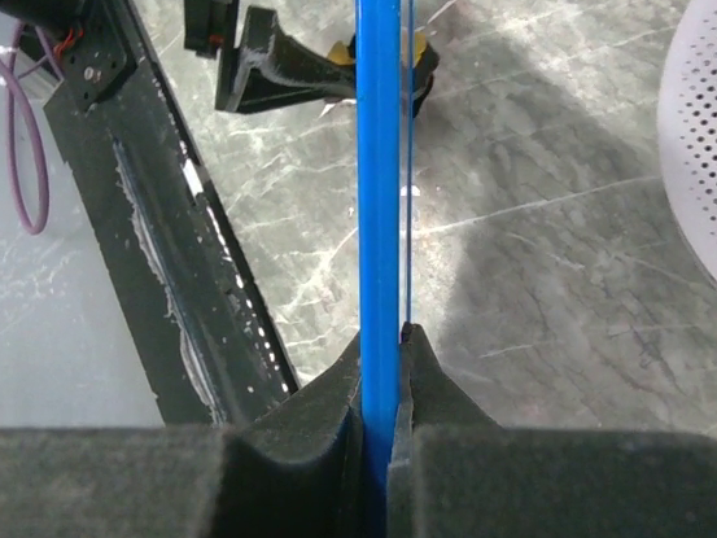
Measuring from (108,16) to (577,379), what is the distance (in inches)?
18.31

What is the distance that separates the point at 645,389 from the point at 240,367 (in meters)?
0.26

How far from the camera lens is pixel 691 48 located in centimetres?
20.5

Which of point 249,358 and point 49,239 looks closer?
point 249,358

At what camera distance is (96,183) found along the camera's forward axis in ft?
1.62

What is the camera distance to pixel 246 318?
40.4 cm

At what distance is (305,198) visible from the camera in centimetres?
38.3

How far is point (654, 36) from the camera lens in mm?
271

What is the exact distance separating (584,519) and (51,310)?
566mm

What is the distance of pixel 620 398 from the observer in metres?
0.27

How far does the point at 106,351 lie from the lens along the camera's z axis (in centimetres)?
47.8

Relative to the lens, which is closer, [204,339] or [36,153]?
[204,339]

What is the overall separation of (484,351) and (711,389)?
115mm

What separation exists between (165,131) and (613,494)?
1.559 ft

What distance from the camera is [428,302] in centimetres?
33.2

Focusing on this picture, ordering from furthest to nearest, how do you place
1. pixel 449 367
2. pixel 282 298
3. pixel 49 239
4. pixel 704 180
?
pixel 49 239
pixel 282 298
pixel 449 367
pixel 704 180

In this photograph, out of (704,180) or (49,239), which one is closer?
(704,180)

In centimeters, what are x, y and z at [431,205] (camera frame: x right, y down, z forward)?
(4.4, -3.8, 33.3)

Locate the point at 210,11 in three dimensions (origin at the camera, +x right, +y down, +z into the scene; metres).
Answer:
(-0.063, -0.111, 0.248)

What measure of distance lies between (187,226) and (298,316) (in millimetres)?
124

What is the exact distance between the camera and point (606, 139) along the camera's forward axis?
281 millimetres

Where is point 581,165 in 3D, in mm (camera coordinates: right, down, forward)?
(118, -55, 288)

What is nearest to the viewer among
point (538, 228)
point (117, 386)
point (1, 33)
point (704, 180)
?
point (704, 180)
